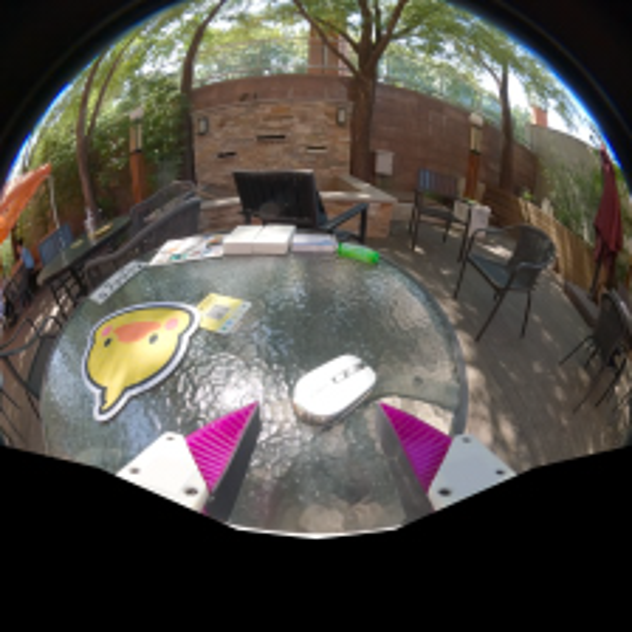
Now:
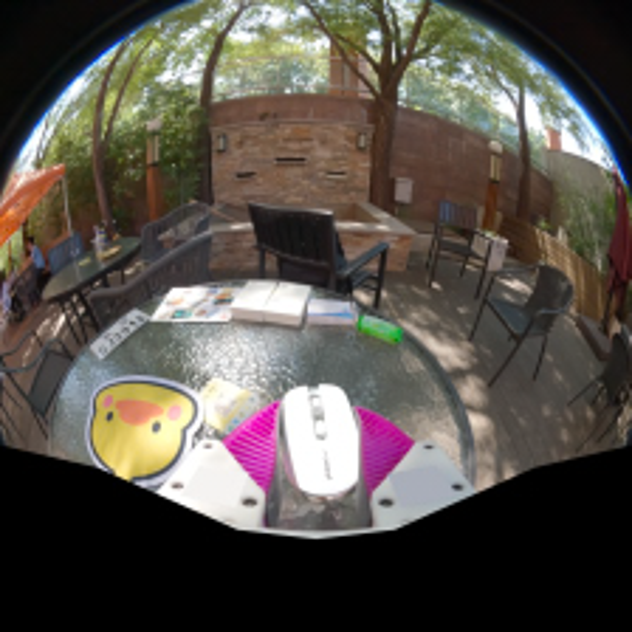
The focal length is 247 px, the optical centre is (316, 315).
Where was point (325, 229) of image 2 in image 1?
[307, 188]
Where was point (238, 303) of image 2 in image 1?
[229, 239]
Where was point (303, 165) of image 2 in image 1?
[283, 141]
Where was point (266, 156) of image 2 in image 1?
[247, 135]
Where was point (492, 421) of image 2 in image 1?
[482, 374]
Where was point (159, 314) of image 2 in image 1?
[156, 260]
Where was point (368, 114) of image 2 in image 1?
[348, 91]
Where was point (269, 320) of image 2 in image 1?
[257, 251]
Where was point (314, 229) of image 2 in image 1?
[297, 189]
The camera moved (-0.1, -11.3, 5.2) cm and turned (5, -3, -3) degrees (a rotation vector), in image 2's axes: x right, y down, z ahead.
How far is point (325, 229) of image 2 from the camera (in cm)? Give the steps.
In image 1: (307, 188)
Lens distortion: too large to triangulate
Depth by eye ≈ 87.6 cm
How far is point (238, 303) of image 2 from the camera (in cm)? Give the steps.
In image 1: (229, 239)
Lens distortion: too large to triangulate
Depth by eye ≈ 51.4 cm
